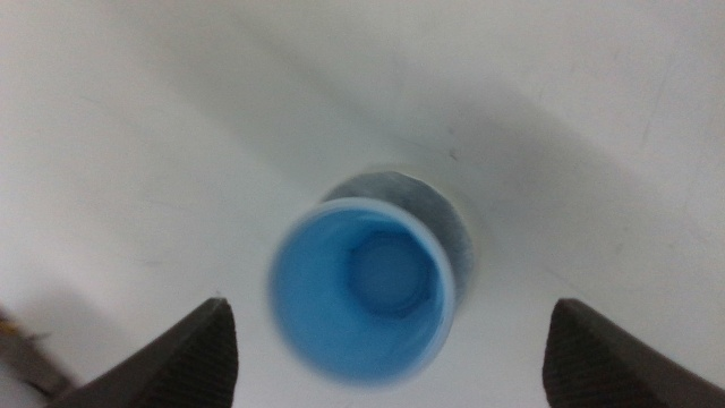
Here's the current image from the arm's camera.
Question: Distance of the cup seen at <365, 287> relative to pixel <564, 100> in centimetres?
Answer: 12.8 centimeters

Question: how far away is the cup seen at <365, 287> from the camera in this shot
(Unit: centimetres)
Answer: 25.1 centimeters

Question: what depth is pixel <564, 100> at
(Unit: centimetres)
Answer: 23.5 centimeters

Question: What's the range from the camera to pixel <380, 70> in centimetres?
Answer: 25.2 centimeters

